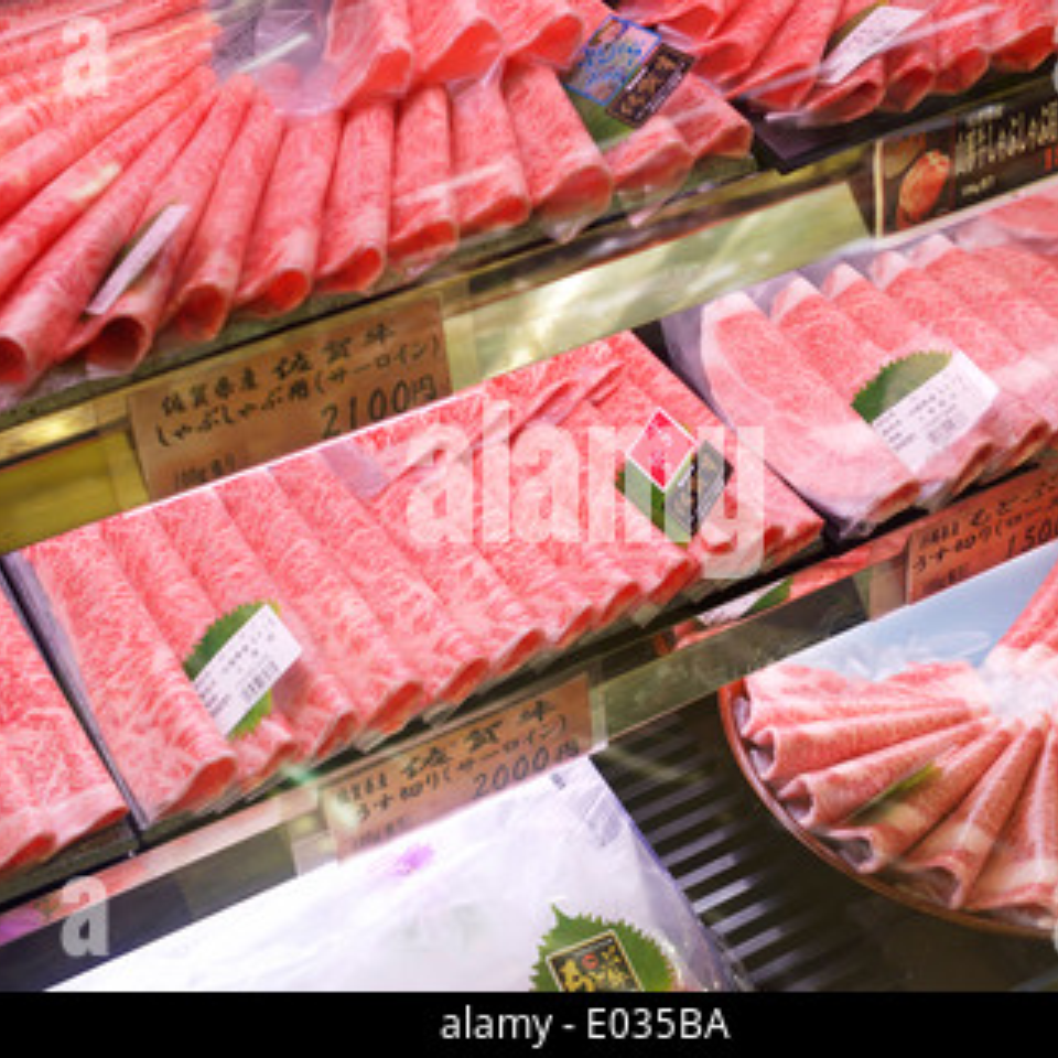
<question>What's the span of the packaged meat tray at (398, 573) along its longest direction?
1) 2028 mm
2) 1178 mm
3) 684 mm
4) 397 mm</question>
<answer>4) 397 mm</answer>
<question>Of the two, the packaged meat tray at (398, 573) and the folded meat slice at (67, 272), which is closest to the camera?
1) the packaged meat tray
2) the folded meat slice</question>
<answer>2) the folded meat slice</answer>
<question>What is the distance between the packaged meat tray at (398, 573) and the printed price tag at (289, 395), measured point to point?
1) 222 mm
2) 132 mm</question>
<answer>1) 222 mm</answer>
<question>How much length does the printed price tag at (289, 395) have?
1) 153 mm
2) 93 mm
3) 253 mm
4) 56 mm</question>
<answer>1) 153 mm</answer>
